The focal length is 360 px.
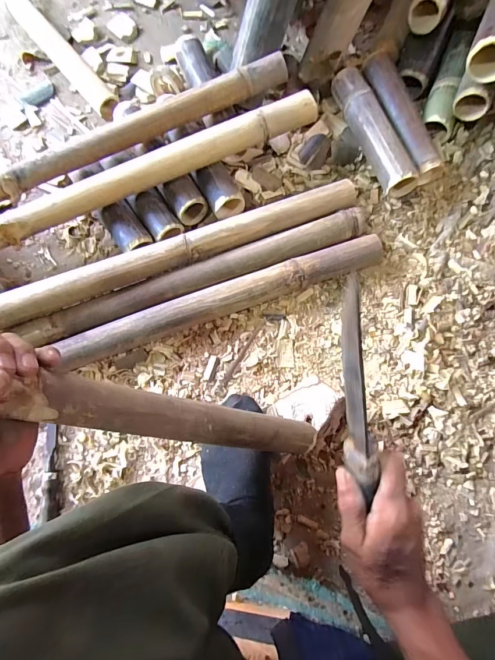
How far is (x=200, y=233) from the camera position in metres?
0.598

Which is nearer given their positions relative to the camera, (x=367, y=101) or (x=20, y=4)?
(x=367, y=101)

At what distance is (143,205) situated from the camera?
2.054ft

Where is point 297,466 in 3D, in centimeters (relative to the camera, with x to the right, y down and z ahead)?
(7.9, 21.9, 57.6)

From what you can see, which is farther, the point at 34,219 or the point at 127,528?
the point at 34,219

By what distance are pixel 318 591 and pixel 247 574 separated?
177 mm

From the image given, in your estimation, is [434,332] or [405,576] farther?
[434,332]

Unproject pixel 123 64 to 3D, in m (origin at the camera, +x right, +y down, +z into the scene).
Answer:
(-0.258, -0.547, 0.762)

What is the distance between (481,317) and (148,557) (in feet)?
2.122

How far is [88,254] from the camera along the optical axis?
0.672m

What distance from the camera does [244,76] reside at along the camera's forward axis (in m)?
0.615

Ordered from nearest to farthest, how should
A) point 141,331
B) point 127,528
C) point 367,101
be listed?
point 127,528, point 141,331, point 367,101

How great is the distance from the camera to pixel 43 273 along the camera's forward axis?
665mm

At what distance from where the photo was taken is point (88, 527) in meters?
0.187

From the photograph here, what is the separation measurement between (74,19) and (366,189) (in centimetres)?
72.1

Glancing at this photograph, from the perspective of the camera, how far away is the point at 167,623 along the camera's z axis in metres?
0.188

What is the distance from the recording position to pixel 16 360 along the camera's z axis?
27.7 centimetres

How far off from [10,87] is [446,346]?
989 millimetres

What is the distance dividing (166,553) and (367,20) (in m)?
1.030

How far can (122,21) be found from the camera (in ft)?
2.583

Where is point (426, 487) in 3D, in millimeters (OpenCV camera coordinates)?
(284, 251, 574)

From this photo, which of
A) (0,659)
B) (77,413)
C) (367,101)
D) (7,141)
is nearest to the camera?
(0,659)

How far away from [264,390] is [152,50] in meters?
0.746
